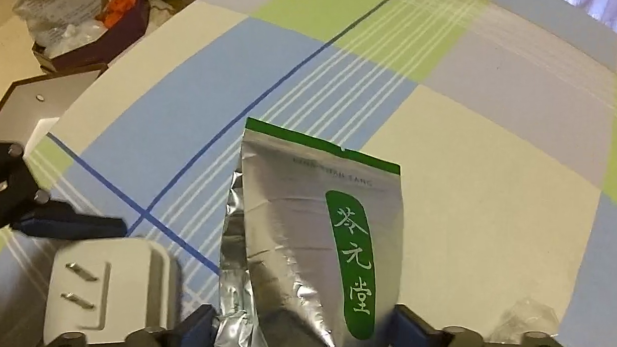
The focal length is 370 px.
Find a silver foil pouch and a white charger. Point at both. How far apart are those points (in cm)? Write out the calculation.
Silver foil pouch: pixel (314, 220), depth ≈ 12.2 cm
White charger: pixel (112, 288), depth ≈ 14.3 cm
Offset in the image plane ≈ 9.0 cm
Depth offset = 14.3 - 12.2 = 2.1 cm
Straight-line distance = √(offset in the image plane² + depth offset²) = √(9.0² + 2.1²) = 9.2 cm
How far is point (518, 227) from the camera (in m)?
0.180
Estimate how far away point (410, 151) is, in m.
0.203
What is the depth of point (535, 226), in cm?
17.9
